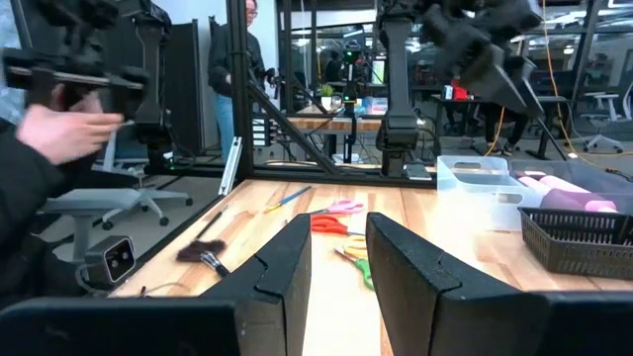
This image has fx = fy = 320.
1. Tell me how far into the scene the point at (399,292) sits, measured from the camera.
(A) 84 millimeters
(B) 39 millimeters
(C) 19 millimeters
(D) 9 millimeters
A
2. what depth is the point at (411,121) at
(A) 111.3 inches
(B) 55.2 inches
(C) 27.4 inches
C
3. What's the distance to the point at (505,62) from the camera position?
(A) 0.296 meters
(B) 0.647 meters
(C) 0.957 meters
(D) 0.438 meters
D
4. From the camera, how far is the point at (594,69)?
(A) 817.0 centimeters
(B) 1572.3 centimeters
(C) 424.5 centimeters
C
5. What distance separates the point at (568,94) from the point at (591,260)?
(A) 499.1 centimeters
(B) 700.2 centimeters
A
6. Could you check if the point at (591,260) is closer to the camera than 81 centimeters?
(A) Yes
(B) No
A
